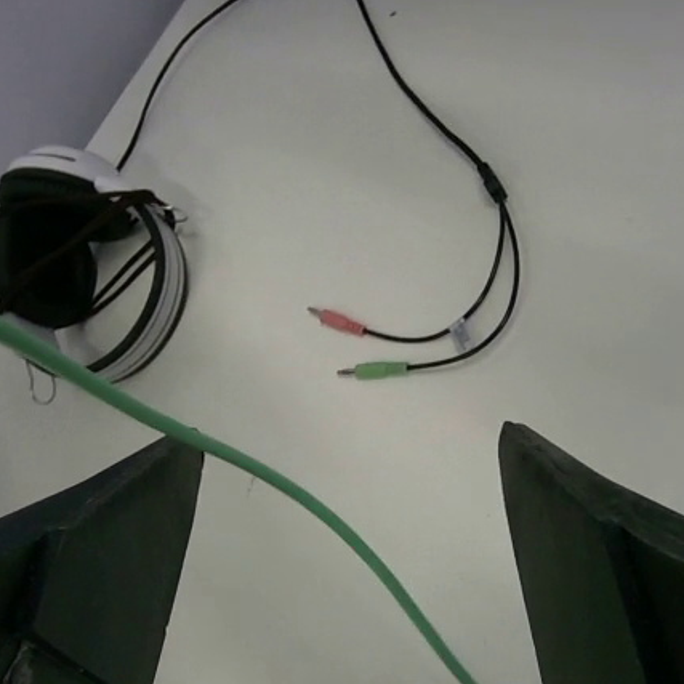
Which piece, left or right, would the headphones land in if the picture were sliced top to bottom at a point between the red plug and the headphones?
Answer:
left
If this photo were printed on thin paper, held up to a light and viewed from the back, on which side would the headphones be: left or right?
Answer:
right
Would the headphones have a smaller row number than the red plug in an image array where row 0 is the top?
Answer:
yes
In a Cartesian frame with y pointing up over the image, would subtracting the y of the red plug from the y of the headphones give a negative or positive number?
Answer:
positive
